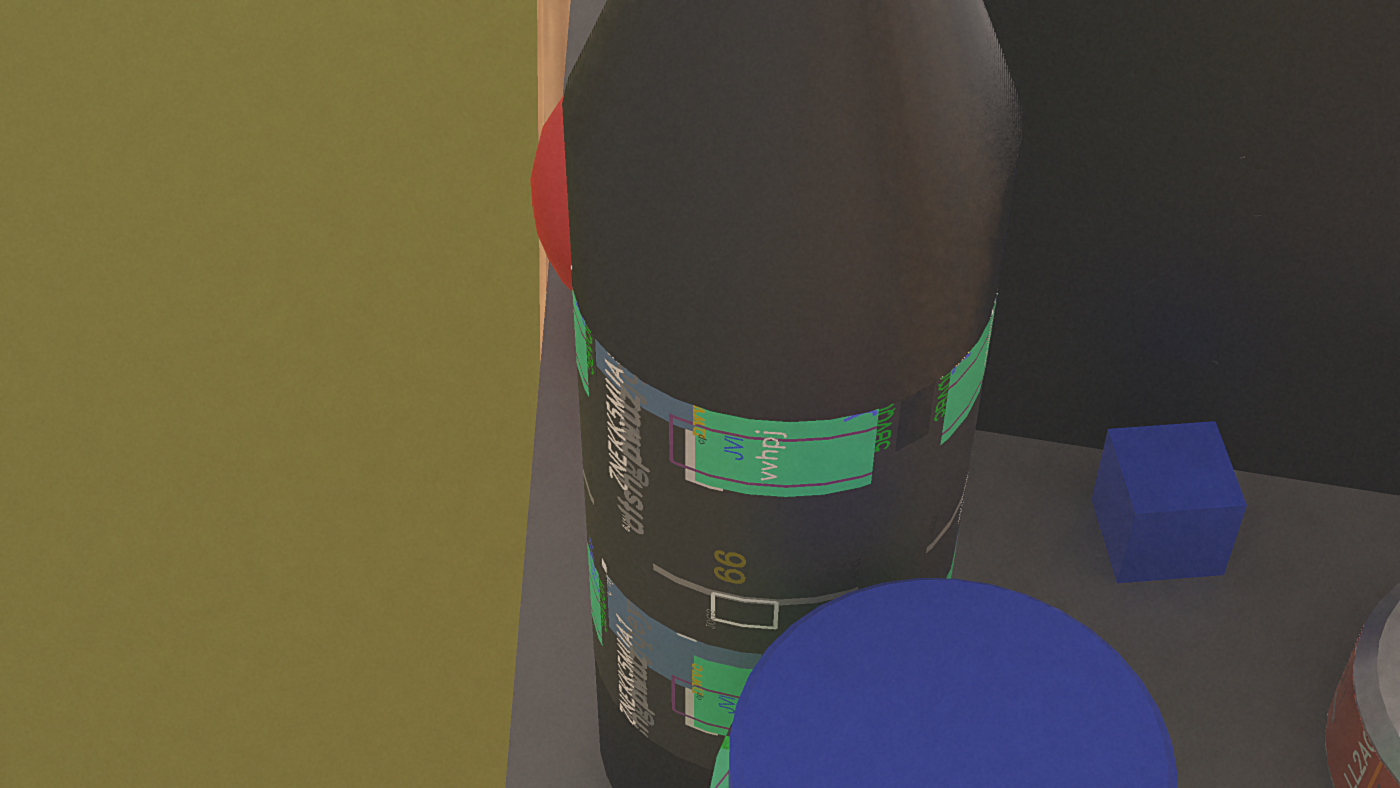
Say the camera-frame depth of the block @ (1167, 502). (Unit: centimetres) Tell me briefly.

47.2 cm from the camera.

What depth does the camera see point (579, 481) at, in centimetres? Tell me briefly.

Somewhere near 51.2 cm.

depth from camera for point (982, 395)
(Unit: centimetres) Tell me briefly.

51.5 cm.

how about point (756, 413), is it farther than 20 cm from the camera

yep

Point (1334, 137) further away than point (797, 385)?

yep

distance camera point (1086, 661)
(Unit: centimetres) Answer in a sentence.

The depth is 34.1 cm.

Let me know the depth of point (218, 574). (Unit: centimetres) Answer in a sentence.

I'd estimate 146.6 cm.

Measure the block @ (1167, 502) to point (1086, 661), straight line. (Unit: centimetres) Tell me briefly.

Looks like 14.0 cm.

